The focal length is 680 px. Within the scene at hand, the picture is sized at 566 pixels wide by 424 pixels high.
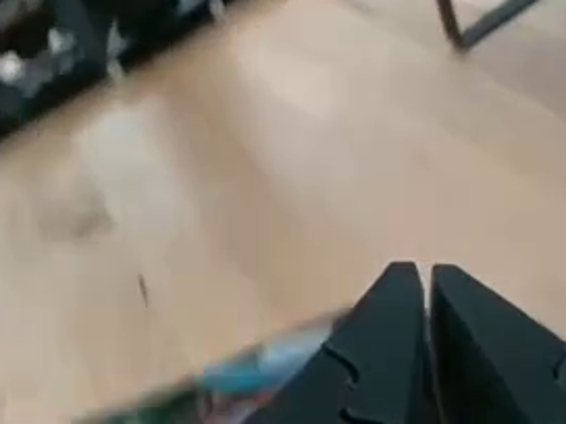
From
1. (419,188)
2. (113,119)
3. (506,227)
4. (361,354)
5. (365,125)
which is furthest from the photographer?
(113,119)

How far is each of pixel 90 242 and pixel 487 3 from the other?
1.027 feet

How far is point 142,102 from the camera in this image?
56.1 centimetres

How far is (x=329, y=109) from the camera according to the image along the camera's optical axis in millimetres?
446

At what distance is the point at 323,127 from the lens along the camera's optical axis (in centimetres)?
43.4

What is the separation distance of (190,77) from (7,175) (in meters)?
0.162

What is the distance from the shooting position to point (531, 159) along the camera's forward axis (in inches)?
13.32

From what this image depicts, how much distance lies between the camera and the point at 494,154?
0.353 meters

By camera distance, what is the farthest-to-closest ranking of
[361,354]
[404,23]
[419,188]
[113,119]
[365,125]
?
1. [113,119]
2. [404,23]
3. [365,125]
4. [419,188]
5. [361,354]

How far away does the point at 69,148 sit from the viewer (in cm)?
55.2

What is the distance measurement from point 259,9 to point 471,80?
0.255 metres

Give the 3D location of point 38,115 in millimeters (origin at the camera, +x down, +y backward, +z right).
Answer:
(-85, -615, -210)

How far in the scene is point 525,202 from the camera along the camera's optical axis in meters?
0.320

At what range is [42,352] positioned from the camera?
0.391m

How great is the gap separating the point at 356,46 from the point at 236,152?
0.123m

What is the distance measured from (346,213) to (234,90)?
0.187m

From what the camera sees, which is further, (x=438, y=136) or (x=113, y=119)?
(x=113, y=119)

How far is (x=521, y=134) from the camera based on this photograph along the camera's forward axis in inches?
13.98

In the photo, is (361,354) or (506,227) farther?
(506,227)

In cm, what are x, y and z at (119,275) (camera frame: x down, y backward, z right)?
(3.7, -41.3, -9.4)

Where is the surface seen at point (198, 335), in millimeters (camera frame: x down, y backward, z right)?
(62, -350, -41)

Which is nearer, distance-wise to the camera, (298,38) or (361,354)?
(361,354)

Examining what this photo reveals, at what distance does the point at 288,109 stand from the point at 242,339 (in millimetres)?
187
